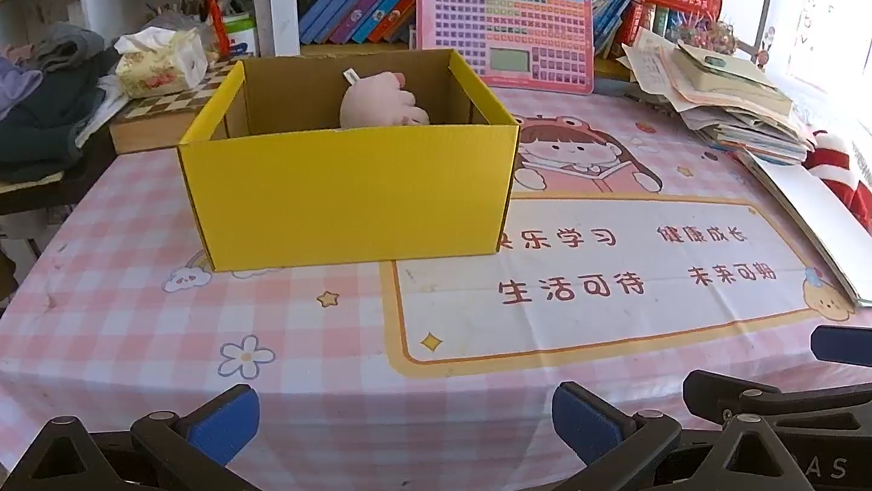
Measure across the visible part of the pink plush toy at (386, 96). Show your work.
Physical span ≈ 7.4 cm
Opposite edges: (341, 100), (414, 95)
Span in pixels = √((414 - 341)² + (100 - 95)²) = 73 px
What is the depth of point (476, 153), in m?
0.31
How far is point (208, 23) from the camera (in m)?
0.66
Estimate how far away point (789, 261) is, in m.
0.40
